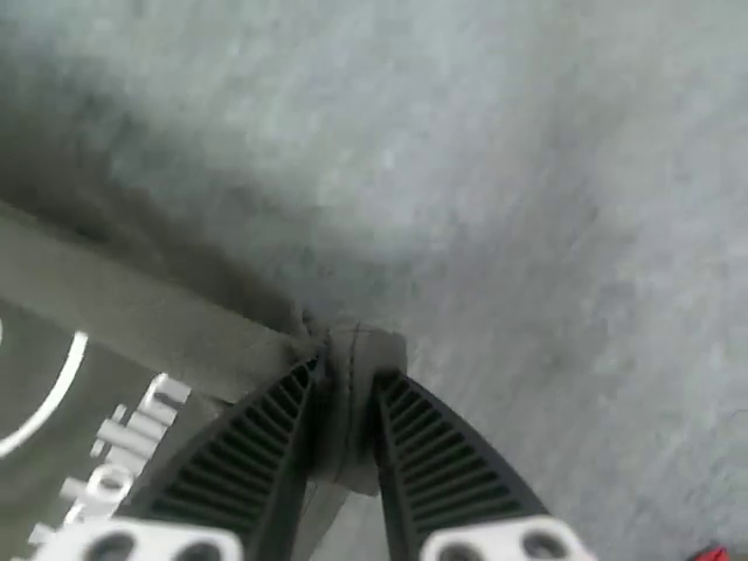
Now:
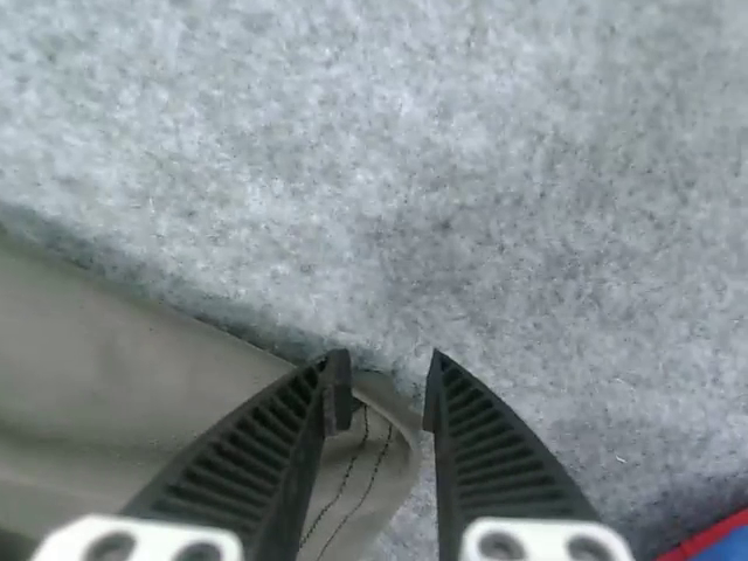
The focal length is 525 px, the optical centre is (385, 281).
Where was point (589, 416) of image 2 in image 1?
out of view
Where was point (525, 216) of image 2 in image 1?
hidden
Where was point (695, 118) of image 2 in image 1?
[508, 359]
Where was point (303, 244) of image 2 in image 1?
hidden
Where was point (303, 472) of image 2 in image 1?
on the gripper
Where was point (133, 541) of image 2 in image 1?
on the gripper
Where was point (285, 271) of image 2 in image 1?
hidden
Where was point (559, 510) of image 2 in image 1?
on the gripper
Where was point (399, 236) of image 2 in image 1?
hidden
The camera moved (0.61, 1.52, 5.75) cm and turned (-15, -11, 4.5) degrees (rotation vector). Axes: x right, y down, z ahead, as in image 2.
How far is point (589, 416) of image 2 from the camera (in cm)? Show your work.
In image 1: out of view, so can't triangulate
Depth ≈ 16.2 cm
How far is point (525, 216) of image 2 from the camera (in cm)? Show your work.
In image 1: hidden, so can't triangulate
Depth ≈ 14.6 cm
